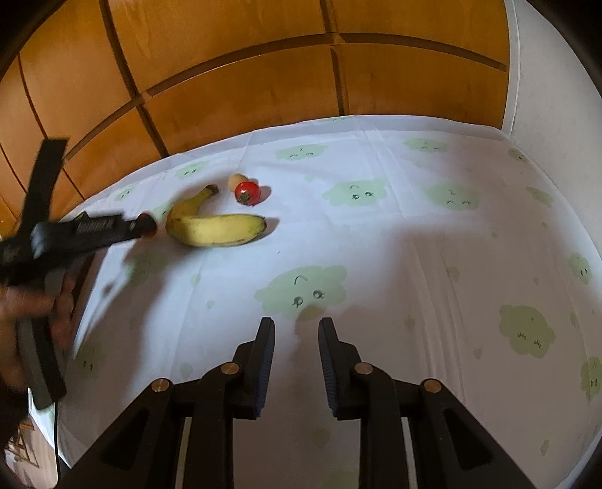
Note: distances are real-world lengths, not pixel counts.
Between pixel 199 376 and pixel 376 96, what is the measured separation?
46.9 cm

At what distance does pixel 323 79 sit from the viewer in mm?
303

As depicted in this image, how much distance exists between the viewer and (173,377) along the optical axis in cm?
13.8

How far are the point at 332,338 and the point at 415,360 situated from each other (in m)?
0.067

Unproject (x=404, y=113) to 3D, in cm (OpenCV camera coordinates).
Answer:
(20.4, -28.3, 33.5)

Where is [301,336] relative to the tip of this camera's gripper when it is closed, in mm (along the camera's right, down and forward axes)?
(2, 12, 17)

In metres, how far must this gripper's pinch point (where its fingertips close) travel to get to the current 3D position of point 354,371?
0.058

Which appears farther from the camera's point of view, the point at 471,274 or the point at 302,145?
the point at 302,145

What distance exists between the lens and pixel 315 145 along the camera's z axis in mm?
296

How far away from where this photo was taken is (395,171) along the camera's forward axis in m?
0.234

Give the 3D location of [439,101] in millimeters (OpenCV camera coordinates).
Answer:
(276, -310, 299)

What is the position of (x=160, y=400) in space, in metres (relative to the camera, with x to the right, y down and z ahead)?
(-0.045, 0.045, 0.057)

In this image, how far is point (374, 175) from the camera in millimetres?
235

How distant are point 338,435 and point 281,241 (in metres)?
0.155

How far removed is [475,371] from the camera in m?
0.103

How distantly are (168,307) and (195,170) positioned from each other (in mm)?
245

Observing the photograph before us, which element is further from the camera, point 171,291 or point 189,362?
point 171,291

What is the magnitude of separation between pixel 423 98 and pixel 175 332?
1.686ft

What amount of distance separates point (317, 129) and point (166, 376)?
379 millimetres

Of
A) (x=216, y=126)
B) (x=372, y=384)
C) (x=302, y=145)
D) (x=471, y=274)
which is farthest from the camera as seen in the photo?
(x=216, y=126)

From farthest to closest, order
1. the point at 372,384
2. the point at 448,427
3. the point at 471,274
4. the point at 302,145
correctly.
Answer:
1. the point at 302,145
2. the point at 471,274
3. the point at 372,384
4. the point at 448,427

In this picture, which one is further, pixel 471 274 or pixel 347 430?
pixel 471 274

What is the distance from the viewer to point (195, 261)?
0.204 metres

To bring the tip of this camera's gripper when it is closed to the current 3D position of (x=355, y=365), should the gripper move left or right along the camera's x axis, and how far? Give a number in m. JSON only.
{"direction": "right", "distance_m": 0.021}

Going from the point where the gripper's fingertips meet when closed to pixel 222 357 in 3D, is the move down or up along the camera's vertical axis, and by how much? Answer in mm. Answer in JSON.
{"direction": "down", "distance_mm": 29}

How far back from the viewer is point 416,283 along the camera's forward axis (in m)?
0.152

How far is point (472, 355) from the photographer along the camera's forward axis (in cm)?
11.0
